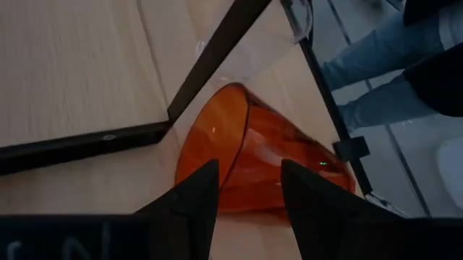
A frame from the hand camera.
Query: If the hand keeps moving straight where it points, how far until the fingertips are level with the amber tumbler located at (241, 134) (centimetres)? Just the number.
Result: 2.3
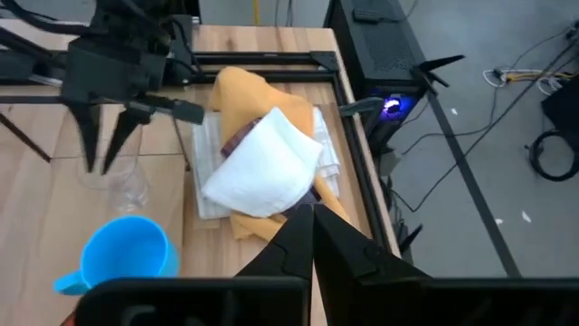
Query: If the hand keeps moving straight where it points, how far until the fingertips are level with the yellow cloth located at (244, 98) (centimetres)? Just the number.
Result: 43.0
